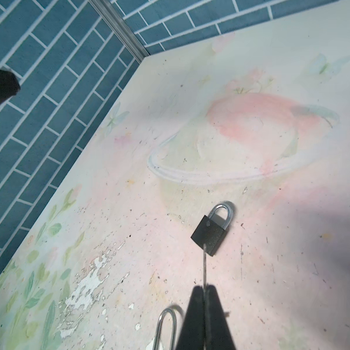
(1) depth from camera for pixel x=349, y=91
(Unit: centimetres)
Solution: 18.3 cm.
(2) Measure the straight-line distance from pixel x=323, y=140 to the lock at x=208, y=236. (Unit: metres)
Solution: 0.146 m.
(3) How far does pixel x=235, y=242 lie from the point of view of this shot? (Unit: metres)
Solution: 0.189 m.
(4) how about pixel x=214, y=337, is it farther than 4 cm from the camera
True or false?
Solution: True.
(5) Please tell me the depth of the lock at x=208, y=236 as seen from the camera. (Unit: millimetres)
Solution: 200 mm.
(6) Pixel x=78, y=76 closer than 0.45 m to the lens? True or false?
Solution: False.
